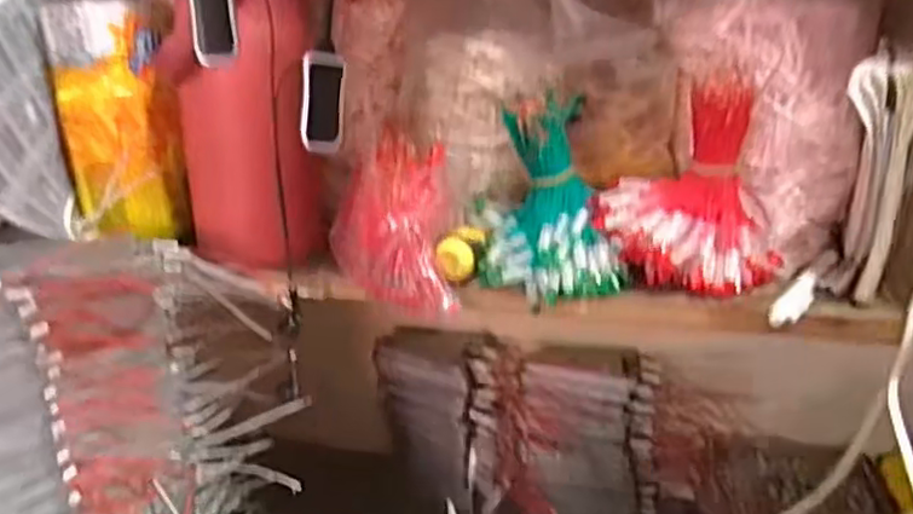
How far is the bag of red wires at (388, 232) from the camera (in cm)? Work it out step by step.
Opposite edges: (385, 129), (401, 306)
True size ≈ 11.9 cm
Apparent size = √((401 - 385)² + (306 - 129)²) = 178 px
Focal length ≈ 770 px
Distance = focal length · true size / apparent size = 770 · 11.9 / 178 = 51.5 cm
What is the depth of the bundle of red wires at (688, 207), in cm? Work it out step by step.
Opposite edges: (710, 76), (708, 296)
True size ≈ 13.3 cm
Apparent size = √((710 - 708)² + (296 - 76)²) = 220 px
Distance = focal length · true size / apparent size = 770 · 13.3 / 220 = 46.5 cm
